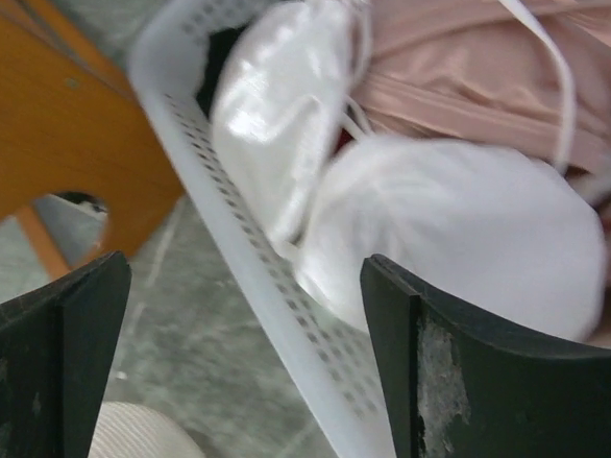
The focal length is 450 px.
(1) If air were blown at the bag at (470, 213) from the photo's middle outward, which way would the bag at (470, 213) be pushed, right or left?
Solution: right
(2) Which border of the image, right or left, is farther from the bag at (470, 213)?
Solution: left
